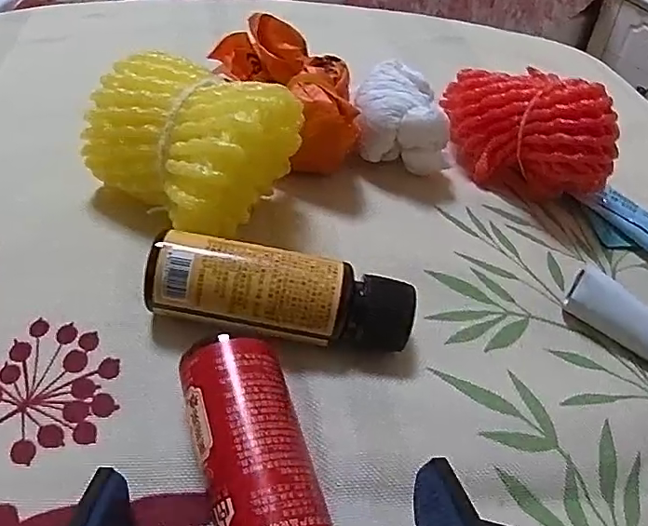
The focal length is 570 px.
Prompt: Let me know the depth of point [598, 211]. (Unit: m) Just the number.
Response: 0.229

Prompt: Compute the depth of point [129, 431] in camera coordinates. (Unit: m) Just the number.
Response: 0.128

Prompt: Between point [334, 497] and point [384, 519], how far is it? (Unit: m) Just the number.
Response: 0.013

